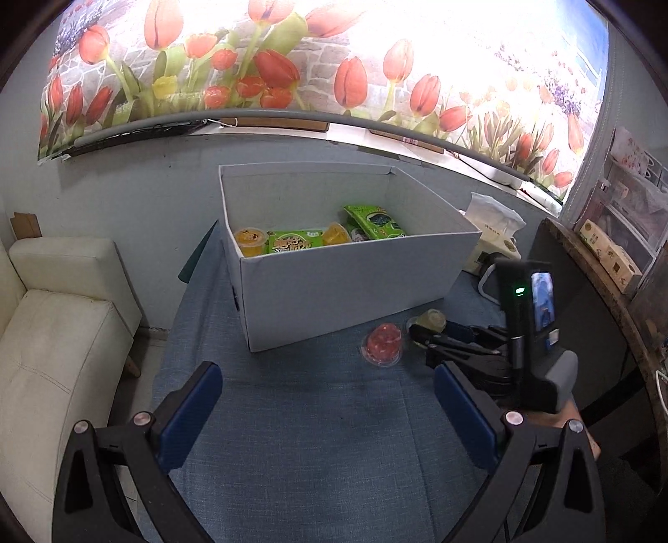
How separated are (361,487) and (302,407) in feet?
0.304

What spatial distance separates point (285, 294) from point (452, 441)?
220 mm

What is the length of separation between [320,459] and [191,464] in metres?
0.112

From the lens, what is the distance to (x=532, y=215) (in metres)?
0.557

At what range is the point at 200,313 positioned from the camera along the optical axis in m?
0.267

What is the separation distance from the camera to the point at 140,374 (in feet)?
2.338

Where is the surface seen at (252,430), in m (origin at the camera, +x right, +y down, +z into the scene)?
(-0.067, 0.123, 0.192)

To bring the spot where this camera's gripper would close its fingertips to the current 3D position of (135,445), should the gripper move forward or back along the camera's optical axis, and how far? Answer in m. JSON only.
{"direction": "back", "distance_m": 0.082}

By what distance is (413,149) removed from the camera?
1.752ft

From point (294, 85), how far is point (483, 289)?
1.538 feet

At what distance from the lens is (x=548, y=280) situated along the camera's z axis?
0.161 m

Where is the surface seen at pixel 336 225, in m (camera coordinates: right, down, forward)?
(0.010, -0.090, 0.361)

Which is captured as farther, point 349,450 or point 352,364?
point 352,364

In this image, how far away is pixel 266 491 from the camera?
0.506ft

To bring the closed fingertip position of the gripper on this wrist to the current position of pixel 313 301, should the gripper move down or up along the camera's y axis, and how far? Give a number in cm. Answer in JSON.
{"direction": "up", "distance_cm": 2.3}

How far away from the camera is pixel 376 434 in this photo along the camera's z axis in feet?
0.682

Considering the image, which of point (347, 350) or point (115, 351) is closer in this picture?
point (347, 350)

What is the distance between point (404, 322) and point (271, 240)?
7.89 inches

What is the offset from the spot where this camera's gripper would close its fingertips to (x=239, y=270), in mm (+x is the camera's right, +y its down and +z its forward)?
(-64, -47, 45)

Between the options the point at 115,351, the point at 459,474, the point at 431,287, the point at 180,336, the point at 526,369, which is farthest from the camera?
the point at 115,351

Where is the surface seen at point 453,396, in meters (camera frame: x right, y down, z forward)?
(0.050, 0.043, 0.088)

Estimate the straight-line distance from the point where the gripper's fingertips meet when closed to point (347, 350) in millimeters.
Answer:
145

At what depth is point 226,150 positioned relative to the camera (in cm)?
42.5

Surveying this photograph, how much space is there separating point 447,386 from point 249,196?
33.6 centimetres

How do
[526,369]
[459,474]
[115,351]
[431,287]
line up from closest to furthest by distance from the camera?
[526,369], [459,474], [431,287], [115,351]

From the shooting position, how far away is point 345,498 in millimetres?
160
